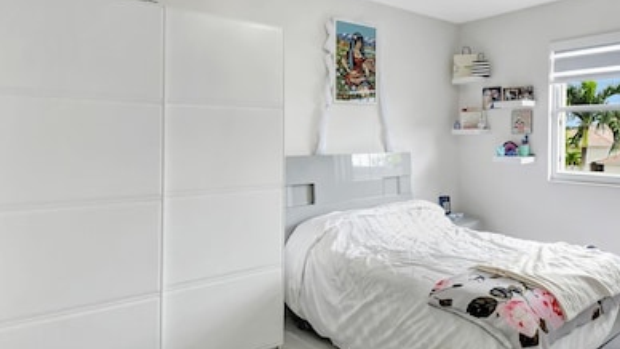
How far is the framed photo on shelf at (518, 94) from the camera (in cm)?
461.1
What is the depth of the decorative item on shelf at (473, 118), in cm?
501.2
